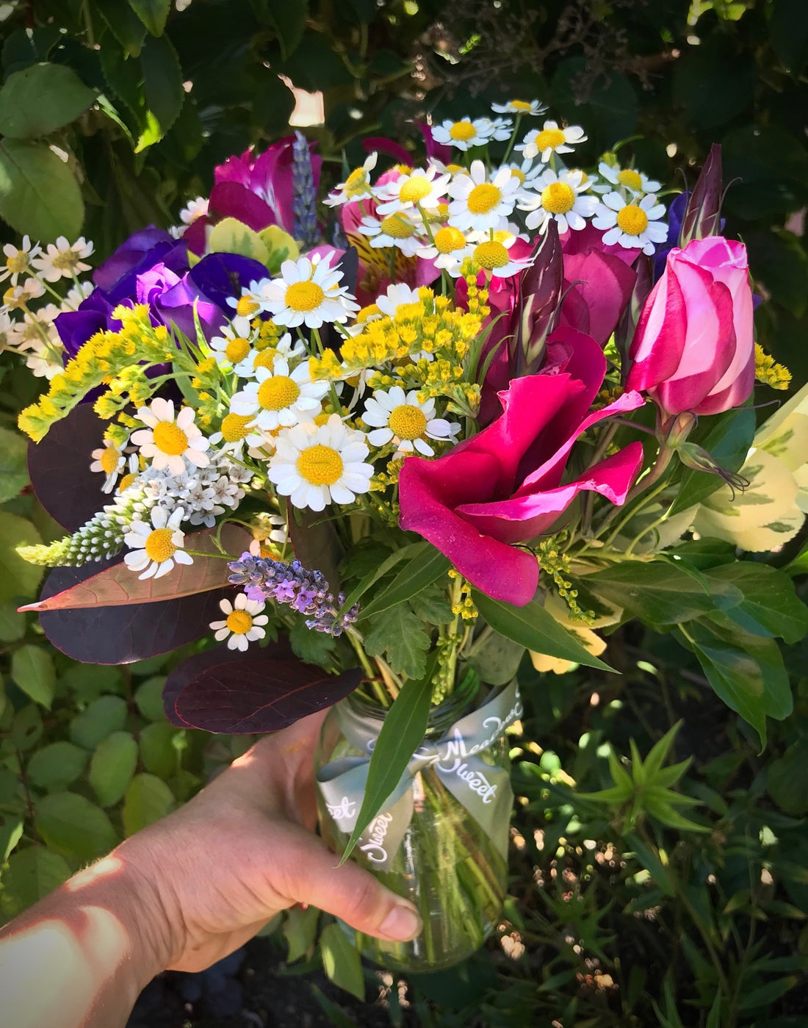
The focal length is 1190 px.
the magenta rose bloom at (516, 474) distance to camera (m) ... 0.35
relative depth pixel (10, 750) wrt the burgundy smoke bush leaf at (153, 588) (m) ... 0.22
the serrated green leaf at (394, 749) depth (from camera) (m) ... 0.40
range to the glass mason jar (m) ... 0.50
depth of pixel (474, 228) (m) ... 0.37
